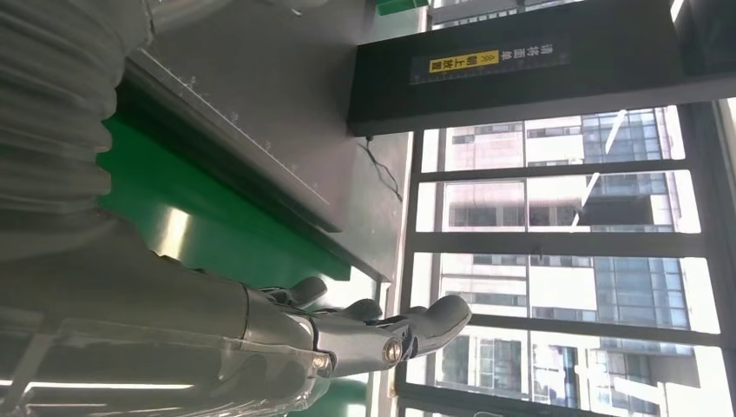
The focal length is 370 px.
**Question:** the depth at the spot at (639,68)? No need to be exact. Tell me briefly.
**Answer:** It's roughly 42 cm from the lens.

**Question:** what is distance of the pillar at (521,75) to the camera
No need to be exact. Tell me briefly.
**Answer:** 47 cm, roughly.

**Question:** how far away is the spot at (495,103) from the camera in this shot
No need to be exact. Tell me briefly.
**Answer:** I'd estimate 47 cm.

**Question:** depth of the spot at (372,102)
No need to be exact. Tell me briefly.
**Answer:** Roughly 54 cm.

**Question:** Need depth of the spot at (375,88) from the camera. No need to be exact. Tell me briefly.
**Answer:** 55 cm, roughly.

